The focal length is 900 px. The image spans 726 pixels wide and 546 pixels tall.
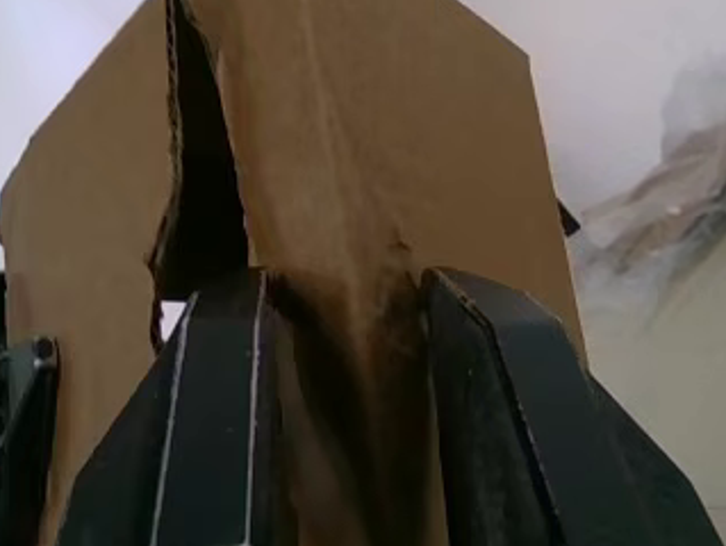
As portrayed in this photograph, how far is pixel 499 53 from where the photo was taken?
0.507 ft

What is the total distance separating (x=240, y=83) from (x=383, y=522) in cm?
5.7

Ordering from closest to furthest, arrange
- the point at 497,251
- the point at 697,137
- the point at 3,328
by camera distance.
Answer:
the point at 497,251
the point at 3,328
the point at 697,137

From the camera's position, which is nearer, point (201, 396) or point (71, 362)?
point (201, 396)

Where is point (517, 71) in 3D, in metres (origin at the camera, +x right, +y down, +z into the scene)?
(0.027, -0.036, 0.159)

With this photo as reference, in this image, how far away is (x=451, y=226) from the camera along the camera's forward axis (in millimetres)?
114

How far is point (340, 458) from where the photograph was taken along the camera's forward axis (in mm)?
94

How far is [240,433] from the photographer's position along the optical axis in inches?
2.62

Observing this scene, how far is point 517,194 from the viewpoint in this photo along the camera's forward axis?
0.138 m

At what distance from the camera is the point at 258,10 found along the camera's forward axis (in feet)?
0.365

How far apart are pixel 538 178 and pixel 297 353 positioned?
66 millimetres

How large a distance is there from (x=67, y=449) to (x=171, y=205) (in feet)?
0.174

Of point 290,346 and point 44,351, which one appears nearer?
point 290,346

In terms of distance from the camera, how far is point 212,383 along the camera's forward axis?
71mm

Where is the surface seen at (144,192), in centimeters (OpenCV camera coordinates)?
(-2.9, -1.1, 11.5)

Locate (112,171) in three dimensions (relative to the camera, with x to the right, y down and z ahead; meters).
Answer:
(-0.036, -0.015, 0.126)

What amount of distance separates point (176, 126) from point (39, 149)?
6.2cm

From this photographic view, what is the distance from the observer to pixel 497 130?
140 millimetres

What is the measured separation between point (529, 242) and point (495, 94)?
0.027 m

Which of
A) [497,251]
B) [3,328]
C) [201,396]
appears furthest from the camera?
[3,328]

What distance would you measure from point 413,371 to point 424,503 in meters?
0.014

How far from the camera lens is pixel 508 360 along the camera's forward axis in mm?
74
